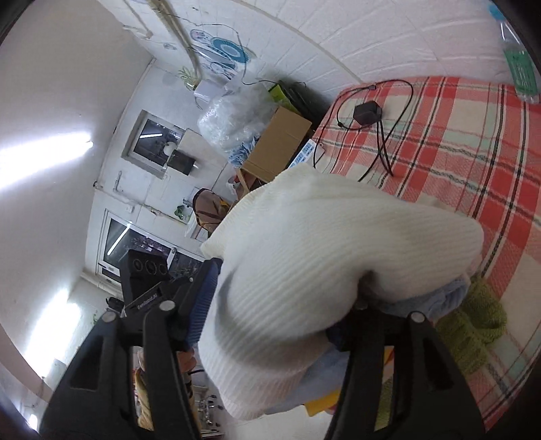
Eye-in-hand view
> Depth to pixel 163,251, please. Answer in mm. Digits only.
2376
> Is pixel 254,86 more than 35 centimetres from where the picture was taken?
yes
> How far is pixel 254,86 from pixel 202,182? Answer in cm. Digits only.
141.5
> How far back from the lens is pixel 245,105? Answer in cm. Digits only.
87.5
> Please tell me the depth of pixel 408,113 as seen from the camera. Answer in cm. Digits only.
32.8
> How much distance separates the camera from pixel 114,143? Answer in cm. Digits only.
181.0
